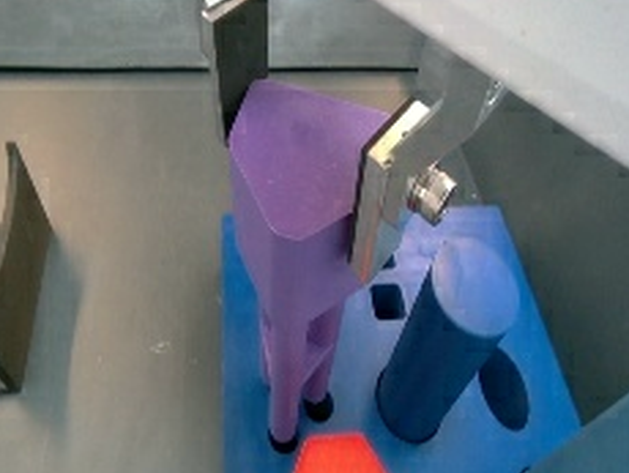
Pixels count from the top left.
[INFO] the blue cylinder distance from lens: 0.187 meters.
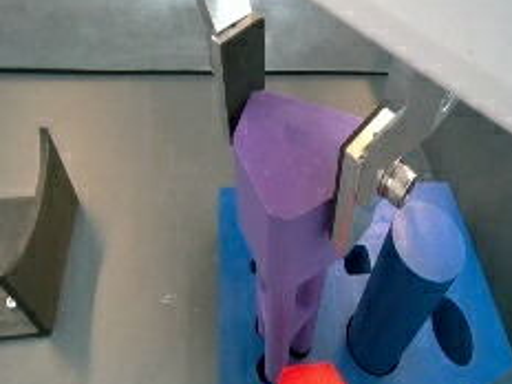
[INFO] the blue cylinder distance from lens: 0.180 meters.
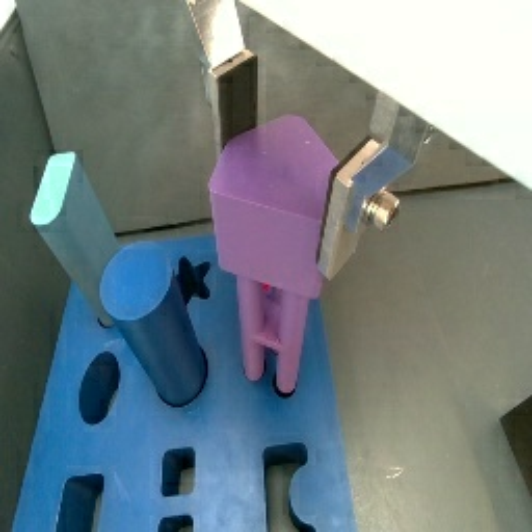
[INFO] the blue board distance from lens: 0.239 meters.
